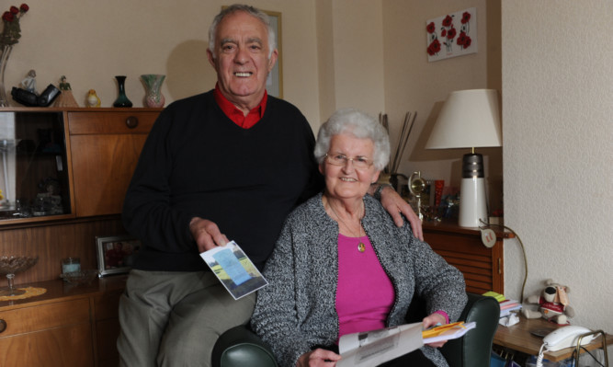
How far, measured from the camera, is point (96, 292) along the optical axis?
252 cm

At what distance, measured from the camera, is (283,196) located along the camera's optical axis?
6.35 feet

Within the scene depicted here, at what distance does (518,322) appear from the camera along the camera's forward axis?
233 centimetres

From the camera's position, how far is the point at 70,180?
2549 millimetres

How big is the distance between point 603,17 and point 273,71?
1.90 meters

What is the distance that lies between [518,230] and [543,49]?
80cm

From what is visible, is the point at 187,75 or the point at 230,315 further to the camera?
the point at 187,75

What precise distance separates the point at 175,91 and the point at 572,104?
6.70ft

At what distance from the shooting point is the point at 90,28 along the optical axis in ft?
9.29

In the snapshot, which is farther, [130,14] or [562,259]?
[130,14]

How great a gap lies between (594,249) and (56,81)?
262cm

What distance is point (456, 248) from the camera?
2.68 m

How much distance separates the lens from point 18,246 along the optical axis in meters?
2.72

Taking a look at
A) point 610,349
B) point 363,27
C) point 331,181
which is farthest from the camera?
point 363,27

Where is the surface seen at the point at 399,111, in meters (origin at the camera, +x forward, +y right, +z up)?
(3.52, 0.61, 0.47)

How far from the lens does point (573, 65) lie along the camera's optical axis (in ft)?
7.19

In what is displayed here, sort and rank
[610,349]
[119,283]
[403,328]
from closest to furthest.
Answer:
[403,328], [610,349], [119,283]

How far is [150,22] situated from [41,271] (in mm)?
1450

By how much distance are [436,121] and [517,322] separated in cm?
118

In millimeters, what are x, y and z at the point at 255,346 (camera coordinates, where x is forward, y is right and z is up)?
(1505, -144, -454)

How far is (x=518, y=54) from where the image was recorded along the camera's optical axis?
7.85ft

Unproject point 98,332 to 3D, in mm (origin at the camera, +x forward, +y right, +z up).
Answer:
(2545, -979, -702)

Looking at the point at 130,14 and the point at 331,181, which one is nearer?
the point at 331,181
